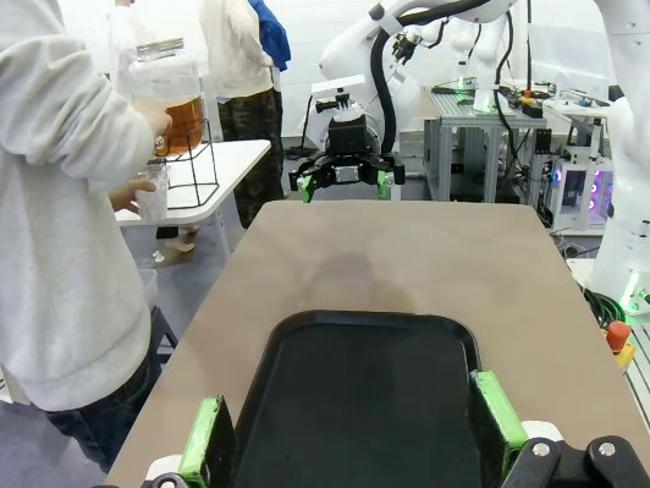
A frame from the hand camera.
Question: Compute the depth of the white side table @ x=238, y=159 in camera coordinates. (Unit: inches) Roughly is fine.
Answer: 50

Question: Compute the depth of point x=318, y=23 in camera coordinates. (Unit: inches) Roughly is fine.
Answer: 154

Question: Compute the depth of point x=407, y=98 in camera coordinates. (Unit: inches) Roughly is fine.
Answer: 25

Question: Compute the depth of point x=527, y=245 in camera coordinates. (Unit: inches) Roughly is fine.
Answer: 30

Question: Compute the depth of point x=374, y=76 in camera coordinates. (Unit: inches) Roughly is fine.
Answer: 23

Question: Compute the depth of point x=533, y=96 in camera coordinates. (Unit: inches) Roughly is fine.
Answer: 95

